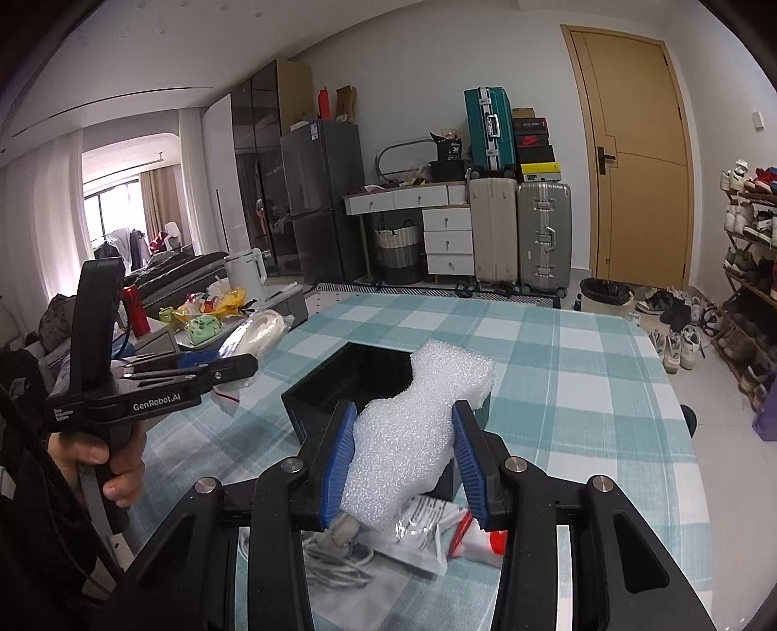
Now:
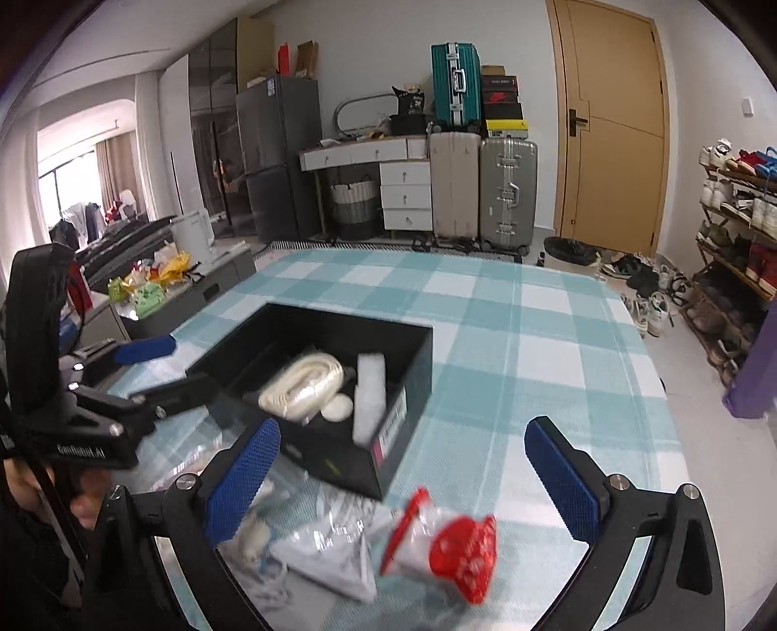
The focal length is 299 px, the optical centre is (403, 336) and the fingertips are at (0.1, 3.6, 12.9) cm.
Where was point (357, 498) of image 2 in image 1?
[430, 499]
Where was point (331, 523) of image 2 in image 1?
[409, 517]
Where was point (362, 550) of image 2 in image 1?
[436, 536]
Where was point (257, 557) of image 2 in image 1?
[346, 544]
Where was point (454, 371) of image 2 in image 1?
[504, 402]
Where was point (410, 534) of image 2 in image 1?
[474, 525]
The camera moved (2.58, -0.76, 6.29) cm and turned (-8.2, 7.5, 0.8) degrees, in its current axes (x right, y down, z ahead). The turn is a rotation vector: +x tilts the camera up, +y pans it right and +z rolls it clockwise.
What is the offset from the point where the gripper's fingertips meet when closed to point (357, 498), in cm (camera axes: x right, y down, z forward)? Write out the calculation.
Same point in image 1: (430, 499)
Lens distortion: large, but it has little effect on this depth
With the camera's turn undone = (430, 499) rotated by (8.2, -7.5, -0.8) degrees = (392, 447)
Parallax in y = 447 - 498 = -51 px
Pixels from centre = 447 - 336 = 111 px
Depth = (focal length * move down - pixels from centre * move ahead) / parallax = (299 * (-0.76) - 111 * 6.29) / (-51) = (-227.24 - 698.19) / (-51) = -925.43 / (-51) = 18.1 cm
Right of the camera ~ -3.2 cm
Down from the camera ~ 11.1 cm
Offset = (right, down, depth) - fingertips = (-3.2, 11.1, 18.1) - (0.1, 3.6, 12.9) = (-3.3, 7.5, 5.2) cm
Between the fingers? no
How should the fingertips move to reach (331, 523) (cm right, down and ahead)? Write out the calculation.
Same point in image 1: (409, 517)
Lens distortion: large, but it has little effect on this depth
With the camera's turn undone = (409, 517) rotated by (8.2, -7.5, -0.8) degrees = (373, 464)
Parallax in y = 464 - 523 = -59 px
Pixels from centre = 464 - 336 = 128 px
Depth = (focal length * move down - pixels from centre * move ahead) / parallax = (299 * (-0.76) - 128 * 6.29) / (-59) = (-227.24 - 805.12) / (-59) = -1032.36 / (-59) = 17.5 cm
Right of the camera ~ -5.0 cm
Down from the camera ~ 13.1 cm
Offset = (right, down, depth) - fingertips = (-5.0, 13.1, 17.5) - (0.1, 3.6, 12.9) = (-5.1, 9.5, 4.6) cm
Between the fingers? no
